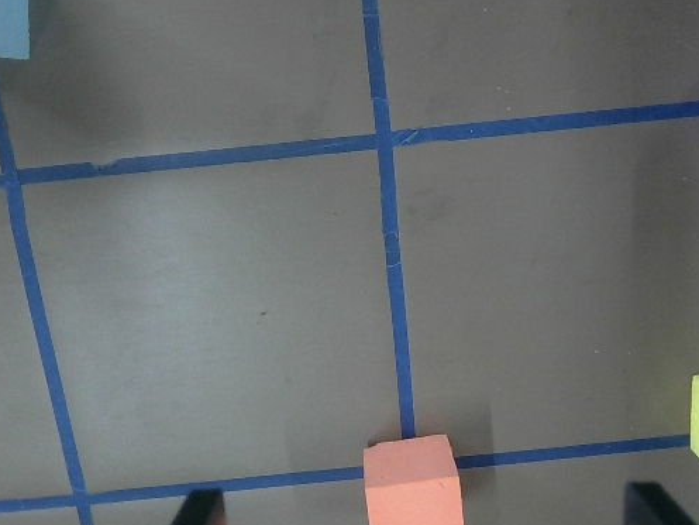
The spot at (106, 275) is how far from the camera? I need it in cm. 45.0 centimetres
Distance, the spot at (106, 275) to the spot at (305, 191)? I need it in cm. 14.7 centimetres
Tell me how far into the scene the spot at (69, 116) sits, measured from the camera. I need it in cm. 42.6 centimetres
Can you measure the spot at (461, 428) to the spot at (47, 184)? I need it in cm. 33.0 centimetres
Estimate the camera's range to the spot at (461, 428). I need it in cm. 47.4 centimetres
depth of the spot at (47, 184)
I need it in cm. 43.6 centimetres
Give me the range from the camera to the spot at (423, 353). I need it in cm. 46.0 centimetres
